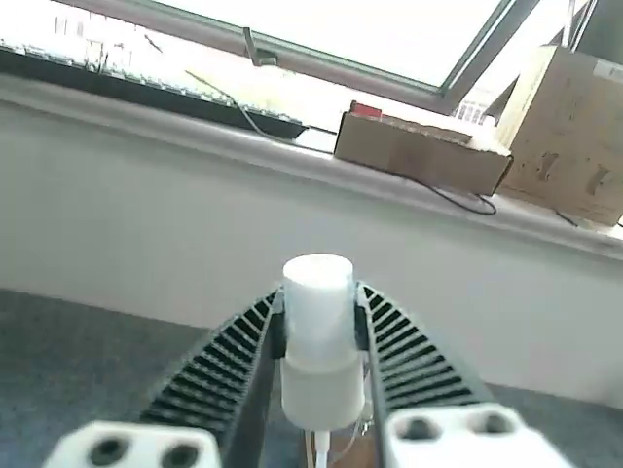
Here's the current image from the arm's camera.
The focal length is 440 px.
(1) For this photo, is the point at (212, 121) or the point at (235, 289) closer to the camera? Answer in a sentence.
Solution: The nearer to the camera, of the point at (212, 121) and the point at (235, 289), is the point at (212, 121).
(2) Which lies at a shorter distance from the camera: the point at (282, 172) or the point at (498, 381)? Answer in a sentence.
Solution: Looking at the point at (282, 172) and the point at (498, 381), what sits nearer the lens is the point at (282, 172).
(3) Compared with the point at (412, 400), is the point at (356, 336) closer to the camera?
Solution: nope
